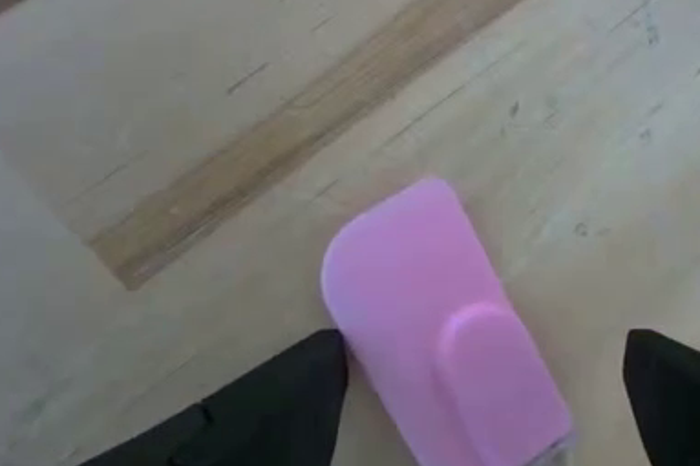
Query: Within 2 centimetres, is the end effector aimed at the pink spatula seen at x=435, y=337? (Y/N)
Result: Y
